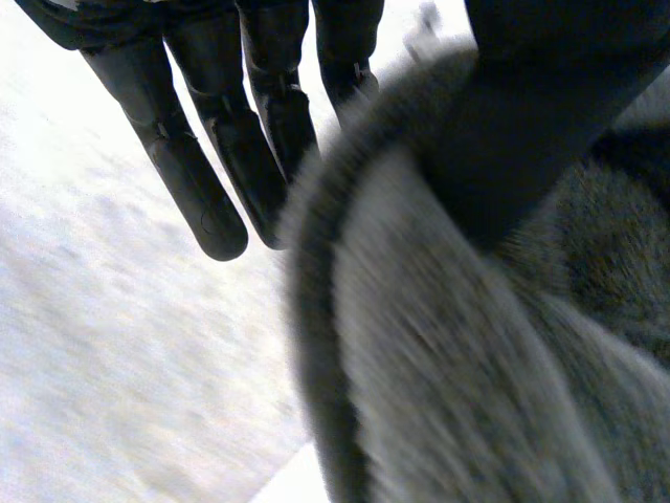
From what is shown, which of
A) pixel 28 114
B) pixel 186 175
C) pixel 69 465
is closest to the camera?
pixel 186 175

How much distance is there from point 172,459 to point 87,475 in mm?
95

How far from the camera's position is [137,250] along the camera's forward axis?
0.58 meters

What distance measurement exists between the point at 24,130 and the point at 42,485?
0.45m

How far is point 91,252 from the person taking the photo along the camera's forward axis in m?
0.55

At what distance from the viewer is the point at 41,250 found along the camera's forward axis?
52.2cm

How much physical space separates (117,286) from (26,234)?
0.12 metres

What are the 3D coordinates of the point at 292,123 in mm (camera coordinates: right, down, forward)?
(-15, -47, 146)

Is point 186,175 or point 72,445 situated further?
point 72,445

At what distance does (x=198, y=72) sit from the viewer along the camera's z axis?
0.12 m

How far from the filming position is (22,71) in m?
0.57

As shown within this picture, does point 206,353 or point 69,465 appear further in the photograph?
point 206,353

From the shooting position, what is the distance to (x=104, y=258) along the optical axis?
0.56 meters

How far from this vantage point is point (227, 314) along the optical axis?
0.63 metres

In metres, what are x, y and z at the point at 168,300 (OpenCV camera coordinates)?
(-0.240, 0.065, 0.586)

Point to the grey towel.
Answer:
(471, 398)

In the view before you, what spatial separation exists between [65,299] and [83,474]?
21.1 cm

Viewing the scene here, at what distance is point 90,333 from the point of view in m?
0.52
